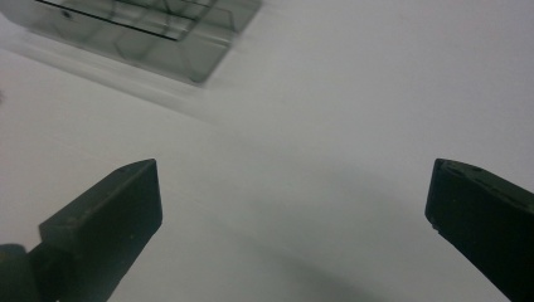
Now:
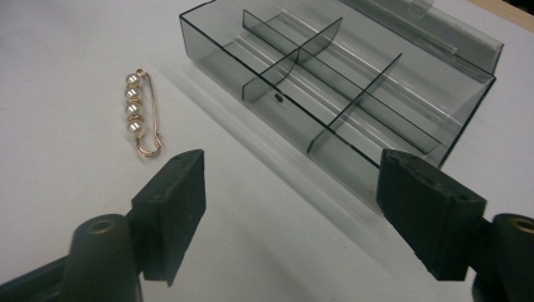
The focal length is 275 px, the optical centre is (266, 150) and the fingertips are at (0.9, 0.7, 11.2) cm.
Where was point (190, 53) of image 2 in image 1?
[15, 19]
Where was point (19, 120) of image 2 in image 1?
out of view
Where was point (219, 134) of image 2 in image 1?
[55, 74]
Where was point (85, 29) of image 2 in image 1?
out of view
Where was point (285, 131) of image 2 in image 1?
[108, 51]
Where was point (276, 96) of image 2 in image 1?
[63, 13]
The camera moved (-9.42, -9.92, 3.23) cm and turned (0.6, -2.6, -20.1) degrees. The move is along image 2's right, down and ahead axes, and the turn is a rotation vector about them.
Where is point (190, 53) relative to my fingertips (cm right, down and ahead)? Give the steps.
In image 1: (15, 19)
Lens distortion: small
Corrected for the turn = (15, 19) rotated by (-0.6, 2.6, 20.1) degrees = (95, -46)
Disparity in y = -46 − 53 = -99 px
Pixels from centre = -46 − 150 = -196 px
Depth = (focal length × move down − pixels from centre × move ahead) / disparity = (275 × (-9.92) − (-196) × 3.23) / (-99) = (-2728 − (-633.08)) / (-99) = -2094.92 / (-99) = 21.2 cm
Right of the camera = (x − centre x) × depth / focal length = (190 − 266) × 21.2 / 275 = -5.9 cm
Down from the camera = (y − centre y) × depth / focal length = (53 − 150) × 21.2 / 275 = -7.5 cm
From the fingertips = (right, down, depth) − fingertips = (-5.9, -7.5, 21.2) − (0.9, 0.7, 11.2) = (-6.8, -8.2, 10.0) cm
Between the fingers? no
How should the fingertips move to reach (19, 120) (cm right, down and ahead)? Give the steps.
In image 1: out of view, so can't triangulate
Depth by eye ≈ 17.9 cm
Right of the camera ≈ -16.3 cm
Down from the camera ≈ -2.0 cm
From the fingertips = (right, down, depth) − fingertips = (-16.3, -2.0, 17.9) − (0.9, 0.7, 11.2) = (-17.2, -2.7, 6.7) cm
Between the fingers? no
